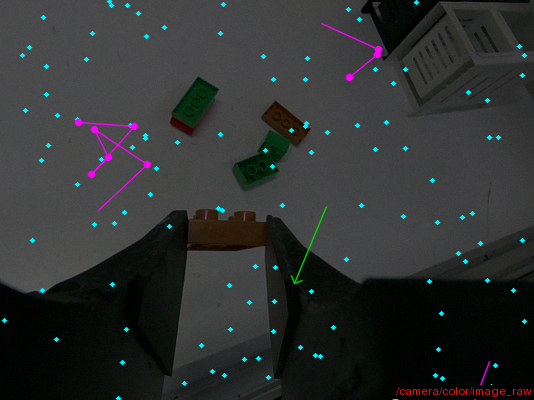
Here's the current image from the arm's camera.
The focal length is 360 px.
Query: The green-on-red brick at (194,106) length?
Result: 0.072 m
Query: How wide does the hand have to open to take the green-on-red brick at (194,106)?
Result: 0.032 m
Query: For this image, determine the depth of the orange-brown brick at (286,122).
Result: 0.497 m
